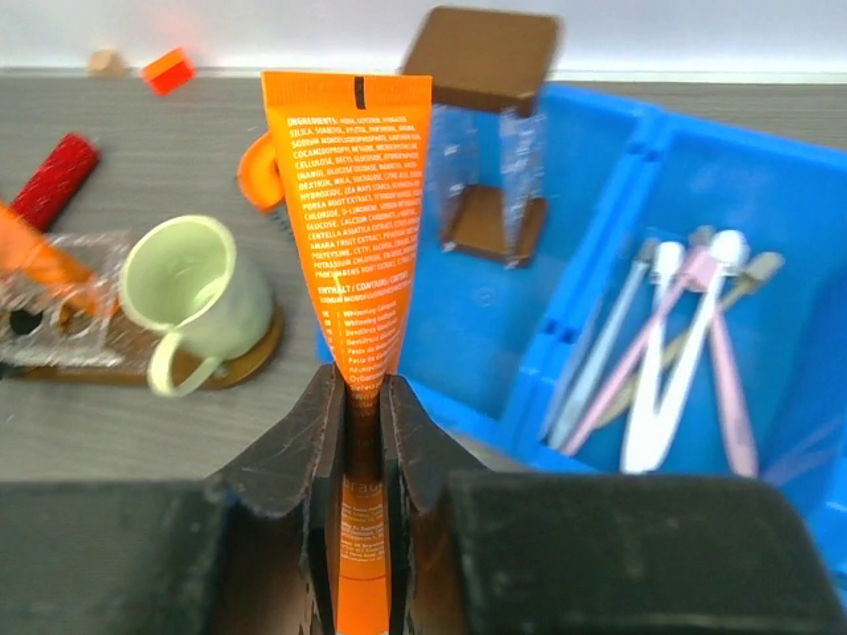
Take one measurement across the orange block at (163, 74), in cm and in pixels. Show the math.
Physical span: about 5.1 cm
Edges: (148, 85), (186, 61)
Apparent span = sqrt((186 - 148)^2 + (85 - 61)^2) = 45 px
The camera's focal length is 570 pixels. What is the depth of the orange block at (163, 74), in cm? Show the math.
Depth = focal length * physical span / apparent span = 570 * 5.1 / 45 = 64.6 cm
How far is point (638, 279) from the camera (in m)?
0.432
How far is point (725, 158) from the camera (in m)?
0.362
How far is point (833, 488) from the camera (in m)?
0.265
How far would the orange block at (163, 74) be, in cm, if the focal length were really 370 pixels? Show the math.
Depth = focal length * physical span / apparent span = 370 * 5.1 / 45 = 41.9 cm
